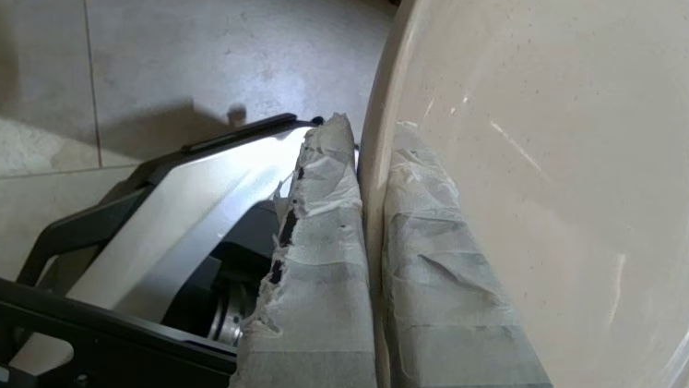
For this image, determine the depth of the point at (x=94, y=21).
The point at (x=94, y=21) sits about 73.9 cm away.
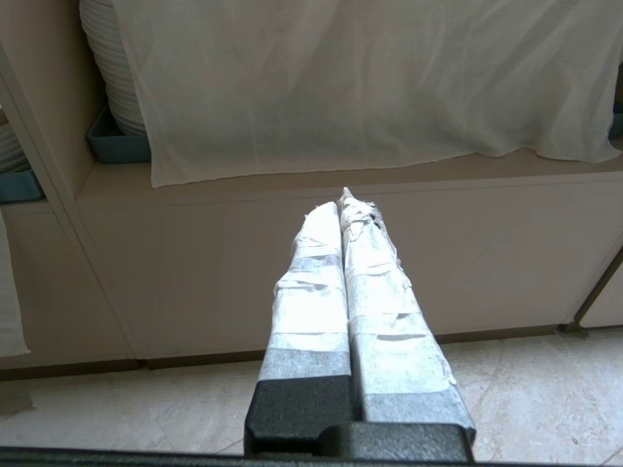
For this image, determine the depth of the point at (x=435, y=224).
The point at (x=435, y=224) sits about 61.6 cm away.
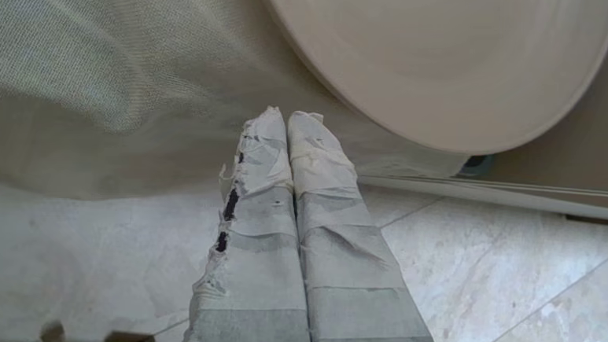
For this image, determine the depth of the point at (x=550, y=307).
The point at (x=550, y=307) sits about 117.2 cm away.
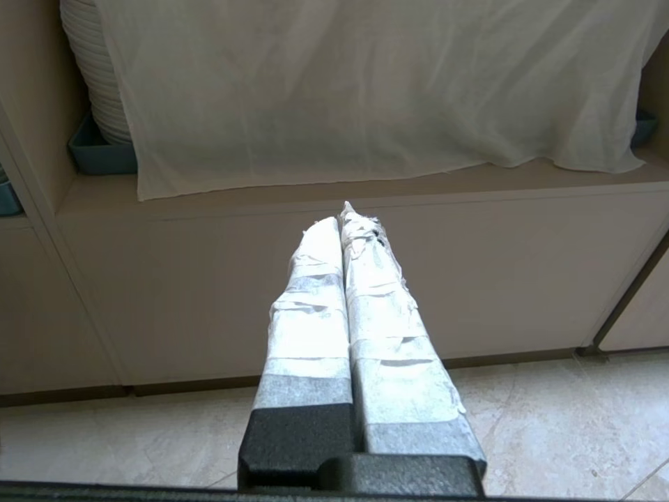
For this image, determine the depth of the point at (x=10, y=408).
The point at (x=10, y=408) sits about 74.7 cm away.
